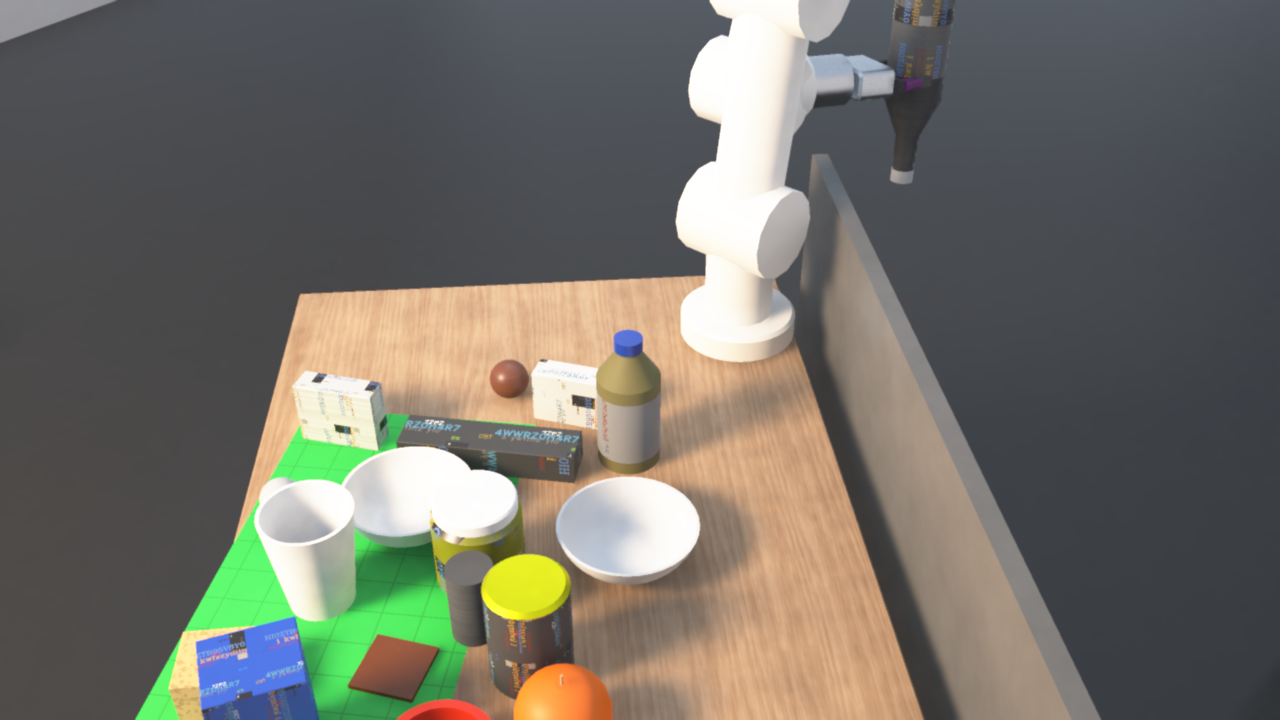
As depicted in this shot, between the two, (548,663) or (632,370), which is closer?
(548,663)

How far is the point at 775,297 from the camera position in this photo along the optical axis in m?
1.495

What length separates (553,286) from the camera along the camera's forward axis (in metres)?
1.582

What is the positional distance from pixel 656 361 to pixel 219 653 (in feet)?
2.165

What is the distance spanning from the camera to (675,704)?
1.033 metres

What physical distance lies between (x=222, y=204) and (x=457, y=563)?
8.448 ft

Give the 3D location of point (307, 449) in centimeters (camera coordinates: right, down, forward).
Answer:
(-36.2, 9.7, 131.0)

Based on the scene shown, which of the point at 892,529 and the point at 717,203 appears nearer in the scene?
the point at 892,529

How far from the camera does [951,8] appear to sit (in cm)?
153.1

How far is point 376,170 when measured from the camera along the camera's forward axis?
3523 mm

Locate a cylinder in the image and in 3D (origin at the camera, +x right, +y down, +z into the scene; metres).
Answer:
(467, 596), at (-0.150, 0.205, 1.047)

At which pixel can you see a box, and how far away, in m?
(565, 393), 1.321 m

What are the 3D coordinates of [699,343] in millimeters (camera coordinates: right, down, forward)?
(71, -20, 1446)

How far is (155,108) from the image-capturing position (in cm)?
388.2

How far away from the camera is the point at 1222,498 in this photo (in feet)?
7.760

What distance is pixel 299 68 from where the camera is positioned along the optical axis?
163.58 inches

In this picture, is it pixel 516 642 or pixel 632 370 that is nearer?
pixel 516 642

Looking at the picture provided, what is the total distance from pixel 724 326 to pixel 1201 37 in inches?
146.22

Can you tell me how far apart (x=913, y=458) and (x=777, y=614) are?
7.84 inches
